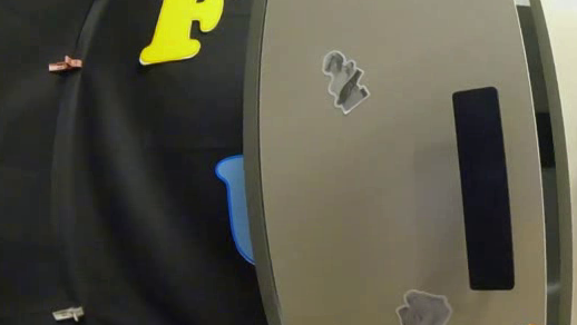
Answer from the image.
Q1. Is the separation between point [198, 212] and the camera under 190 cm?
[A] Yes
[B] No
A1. A

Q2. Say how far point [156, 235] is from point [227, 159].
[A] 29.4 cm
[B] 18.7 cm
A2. A

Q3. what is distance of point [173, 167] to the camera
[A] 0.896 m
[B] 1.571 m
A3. A

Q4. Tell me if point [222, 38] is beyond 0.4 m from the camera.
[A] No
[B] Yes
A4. B

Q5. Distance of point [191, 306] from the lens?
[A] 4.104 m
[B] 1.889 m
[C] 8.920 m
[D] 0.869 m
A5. D

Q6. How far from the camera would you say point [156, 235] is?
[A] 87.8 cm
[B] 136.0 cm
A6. A

